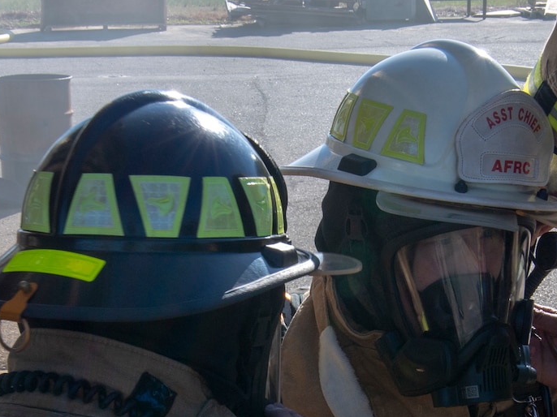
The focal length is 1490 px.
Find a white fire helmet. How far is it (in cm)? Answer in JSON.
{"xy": [438, 135], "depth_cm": 200.3}
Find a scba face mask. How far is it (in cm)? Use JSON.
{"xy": [459, 315], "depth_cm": 197.1}
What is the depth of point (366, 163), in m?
2.026
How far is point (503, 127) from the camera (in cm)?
199.1
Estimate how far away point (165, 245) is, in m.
1.467
